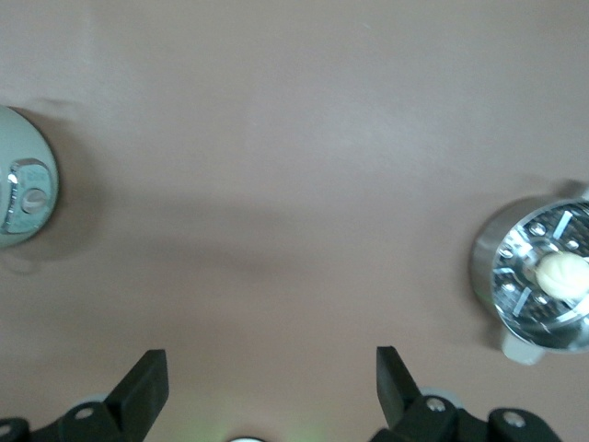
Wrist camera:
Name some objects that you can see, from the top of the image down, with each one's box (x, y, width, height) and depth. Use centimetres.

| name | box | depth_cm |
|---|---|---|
| white round object | [0, 106, 58, 142] | 53.5 |
| silver metal pot | [470, 190, 119, 175] | 60.0 |
| white round object | [536, 252, 53, 48] | 55.7 |

